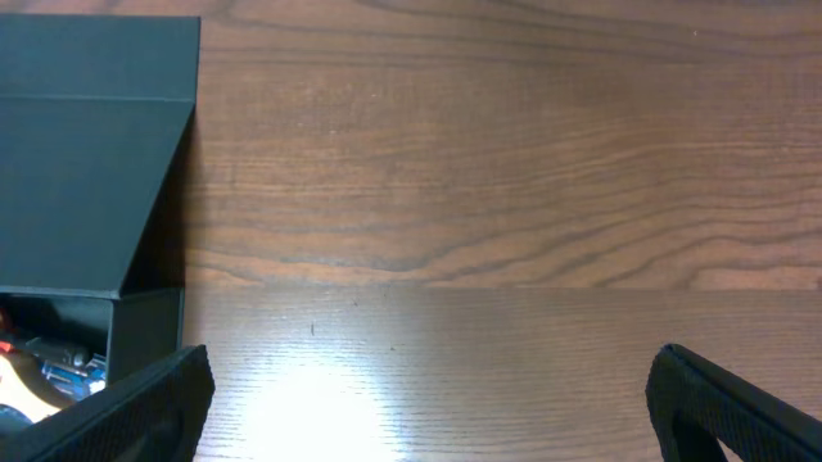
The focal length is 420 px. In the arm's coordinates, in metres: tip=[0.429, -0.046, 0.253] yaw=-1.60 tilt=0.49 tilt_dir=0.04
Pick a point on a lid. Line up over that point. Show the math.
Lid: pixel (98, 72)
Going straight down, the gripper lands at: (421, 289)
Offset right in the picture ≈ -0.297 m
Offset up in the picture ≈ 0.196 m
Picture right, in the arm's axes = (cos(yaw), sin(yaw)) = (cos(-1.60), sin(-1.60)) = (-0.029, -1.000)
Picture up, in the arm's axes = (-sin(yaw), cos(yaw)) = (1.000, -0.029)
Move = offset right * picture right + offset up * picture up = -0.297 * (-0.029, -1.000) + 0.196 * (1.000, -0.029) = (0.205, 0.291) m
Target = tip + move = (0.429, -0.046) + (0.205, 0.291) = (0.634, 0.245) m
Length of the move = sqrt(0.205^2 + 0.291^2) = 0.356 m
Lined up before the move (within 0.02 m)? 0.356 >= 0.02, so no
